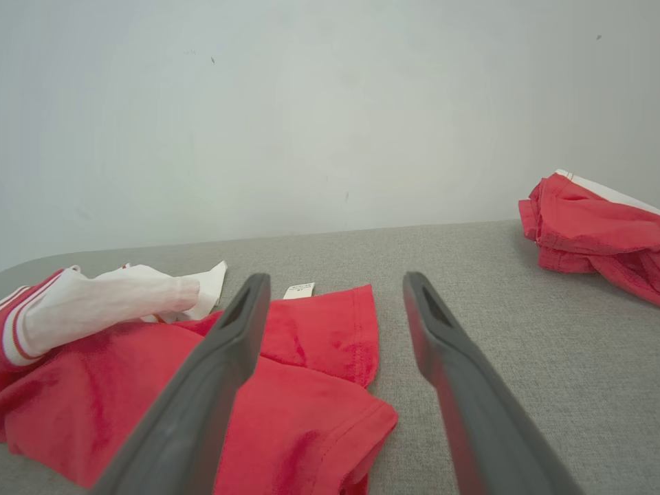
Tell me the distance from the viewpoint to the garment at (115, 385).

Around 21.7cm

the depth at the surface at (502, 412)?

Around 6.2cm

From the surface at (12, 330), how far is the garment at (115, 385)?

Around 6.9cm

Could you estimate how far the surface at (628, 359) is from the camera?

Around 19.8cm

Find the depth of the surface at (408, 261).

Around 33.5cm

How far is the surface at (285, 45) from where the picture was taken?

Around 48.4cm

